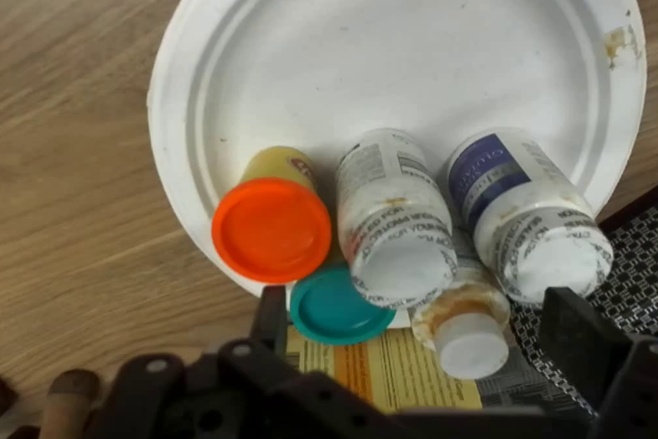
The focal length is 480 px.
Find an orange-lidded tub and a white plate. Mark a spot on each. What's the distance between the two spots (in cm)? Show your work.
Orange-lidded tub: at (271, 227), depth ≈ 19.5 cm
White plate: at (402, 71), depth ≈ 21.5 cm
Gap in the image plane ≈ 9.1 cm
Depth gap = 21.5 − 19.5 = 2.0 cm
Total distance = √(gap in the image plane² + depth gap²) = √(9.1² + 2.0²) = 9.3 cm
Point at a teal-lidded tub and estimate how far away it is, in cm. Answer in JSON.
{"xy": [340, 308], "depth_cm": 22.5}
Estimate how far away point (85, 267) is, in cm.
27.9
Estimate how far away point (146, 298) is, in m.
0.29
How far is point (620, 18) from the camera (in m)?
0.18
